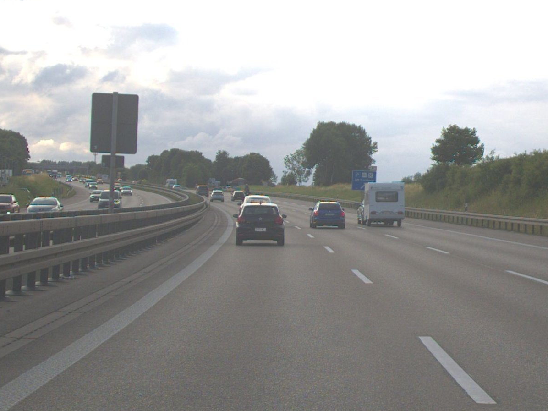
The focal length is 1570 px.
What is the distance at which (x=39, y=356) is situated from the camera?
15.0 meters

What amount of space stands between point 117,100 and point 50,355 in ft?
92.4

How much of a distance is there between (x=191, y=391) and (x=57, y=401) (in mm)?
1203

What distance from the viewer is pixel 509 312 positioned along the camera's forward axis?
69.6ft

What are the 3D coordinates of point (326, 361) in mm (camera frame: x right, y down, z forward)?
(494, 1465, 14788)

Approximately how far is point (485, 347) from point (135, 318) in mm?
5039

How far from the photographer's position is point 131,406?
1146 cm

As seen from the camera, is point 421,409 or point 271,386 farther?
point 271,386

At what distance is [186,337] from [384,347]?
89.9 inches

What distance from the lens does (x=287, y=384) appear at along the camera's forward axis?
42.3ft

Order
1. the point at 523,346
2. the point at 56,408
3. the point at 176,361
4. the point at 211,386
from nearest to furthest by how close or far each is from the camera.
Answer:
1. the point at 56,408
2. the point at 211,386
3. the point at 176,361
4. the point at 523,346

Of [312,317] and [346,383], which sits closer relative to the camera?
[346,383]

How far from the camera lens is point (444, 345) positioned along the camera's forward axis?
53.8ft

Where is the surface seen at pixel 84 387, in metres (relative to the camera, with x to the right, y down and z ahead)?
(-1.51, 1.44, 12.54)

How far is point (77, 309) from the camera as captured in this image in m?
21.4

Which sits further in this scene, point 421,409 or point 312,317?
point 312,317

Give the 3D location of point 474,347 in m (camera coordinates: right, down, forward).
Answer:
(2.09, 1.46, 16.24)

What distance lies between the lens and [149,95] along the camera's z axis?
4293 cm

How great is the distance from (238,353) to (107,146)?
91.5 feet

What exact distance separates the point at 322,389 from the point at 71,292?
1200 centimetres

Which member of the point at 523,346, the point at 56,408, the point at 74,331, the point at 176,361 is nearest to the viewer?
the point at 56,408

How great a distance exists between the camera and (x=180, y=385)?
12.7m

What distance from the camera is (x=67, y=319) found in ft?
63.5
